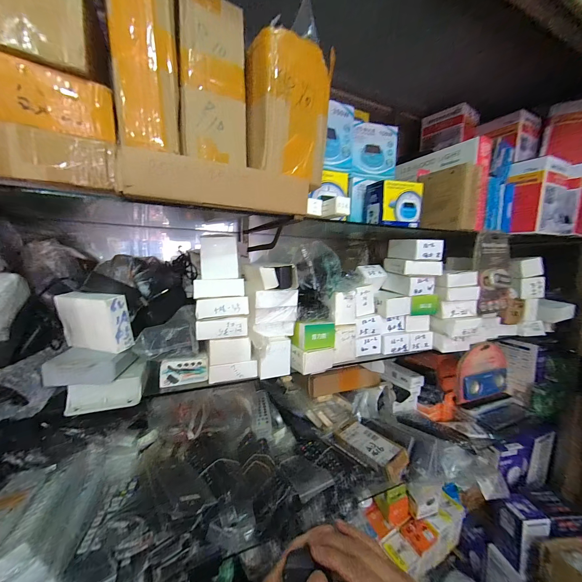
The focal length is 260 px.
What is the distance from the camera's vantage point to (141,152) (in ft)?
0.940

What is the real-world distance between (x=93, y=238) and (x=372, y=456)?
89.5cm

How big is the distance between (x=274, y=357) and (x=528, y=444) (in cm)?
97.5

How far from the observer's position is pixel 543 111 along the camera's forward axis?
0.724 metres

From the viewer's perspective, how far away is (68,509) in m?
0.385

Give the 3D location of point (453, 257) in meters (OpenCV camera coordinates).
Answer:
(0.444, -0.091, 0.702)

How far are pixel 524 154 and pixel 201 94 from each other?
3.029 feet

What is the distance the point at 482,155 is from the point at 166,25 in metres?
0.629

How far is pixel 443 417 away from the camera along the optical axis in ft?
2.477

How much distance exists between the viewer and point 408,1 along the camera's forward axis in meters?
0.748

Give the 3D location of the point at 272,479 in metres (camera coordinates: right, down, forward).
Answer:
(-0.033, 0.335, 0.458)

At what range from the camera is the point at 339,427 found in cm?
62.6

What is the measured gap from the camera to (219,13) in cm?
36.3

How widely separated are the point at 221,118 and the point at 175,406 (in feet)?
1.770

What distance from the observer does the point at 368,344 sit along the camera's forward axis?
0.550 metres

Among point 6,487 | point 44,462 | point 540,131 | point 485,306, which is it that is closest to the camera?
point 6,487

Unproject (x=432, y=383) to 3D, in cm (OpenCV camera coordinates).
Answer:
(40.4, 26.4, 73.5)

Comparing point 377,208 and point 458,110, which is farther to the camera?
point 458,110

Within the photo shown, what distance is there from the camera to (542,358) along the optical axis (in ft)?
2.683

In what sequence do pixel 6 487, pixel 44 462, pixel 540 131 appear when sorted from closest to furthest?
pixel 6 487, pixel 44 462, pixel 540 131

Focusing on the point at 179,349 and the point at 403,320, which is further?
the point at 403,320

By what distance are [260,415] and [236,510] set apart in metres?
0.237

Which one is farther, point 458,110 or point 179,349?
point 458,110
